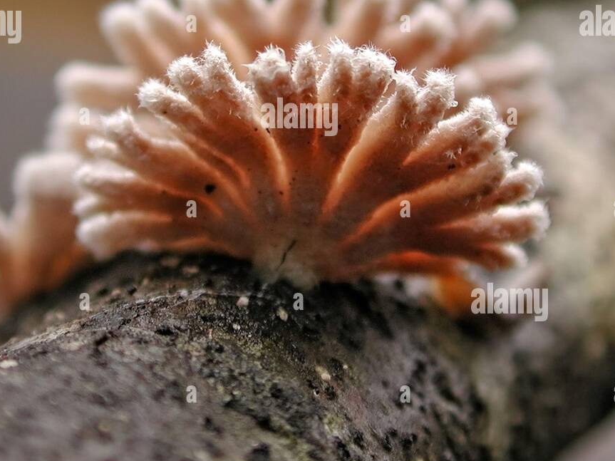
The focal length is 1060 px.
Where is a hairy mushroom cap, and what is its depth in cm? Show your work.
Pixel: (296, 21)
Endpoints: (59, 73), (515, 18)
Apparent size = sqrt((515 - 59)^2 + (73 - 18)^2) = 459 px
True size ≈ 2.0 cm
Distance from the camera = focal length * true size / apparent size = 1060 * 2.0 / 459 = 4.6 cm
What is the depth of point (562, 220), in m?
0.05
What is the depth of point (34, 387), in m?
0.03
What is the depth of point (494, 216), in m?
0.04
